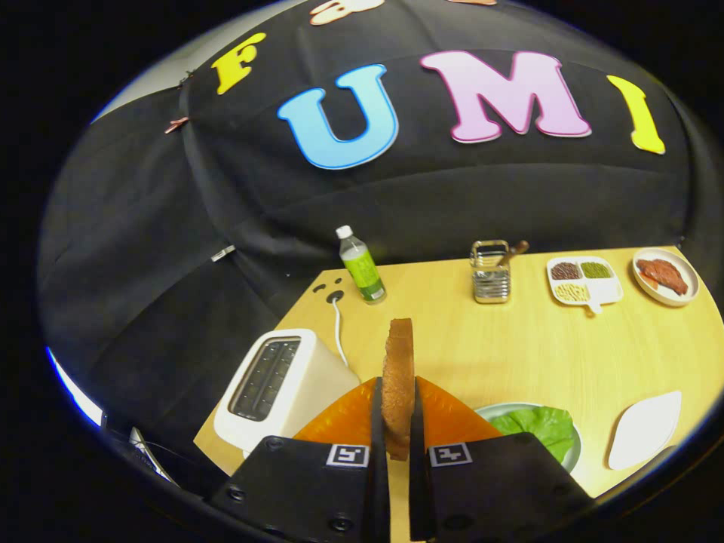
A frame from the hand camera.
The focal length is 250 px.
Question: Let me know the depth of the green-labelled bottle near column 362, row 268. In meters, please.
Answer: 0.554 meters

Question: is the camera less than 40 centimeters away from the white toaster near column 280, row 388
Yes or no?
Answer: yes

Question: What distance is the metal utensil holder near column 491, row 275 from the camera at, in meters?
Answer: 0.437 meters

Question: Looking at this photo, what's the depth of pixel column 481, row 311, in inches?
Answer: 17.0 inches

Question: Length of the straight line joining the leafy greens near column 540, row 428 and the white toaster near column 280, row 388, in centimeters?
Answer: 31.3 centimeters

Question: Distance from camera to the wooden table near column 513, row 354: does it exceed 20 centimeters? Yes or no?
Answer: yes

